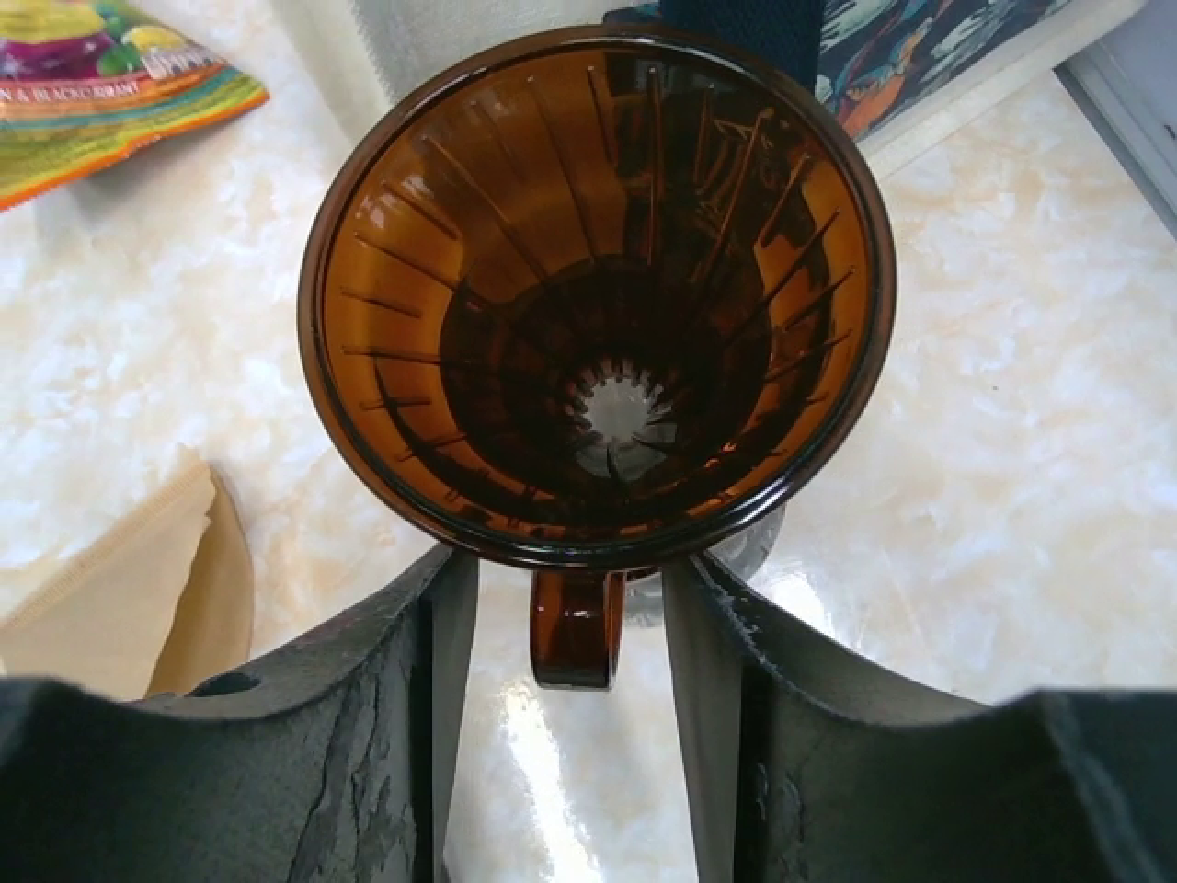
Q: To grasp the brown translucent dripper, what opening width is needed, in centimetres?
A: 9.9 centimetres.
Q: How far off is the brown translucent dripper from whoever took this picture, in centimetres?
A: 17.9 centimetres.
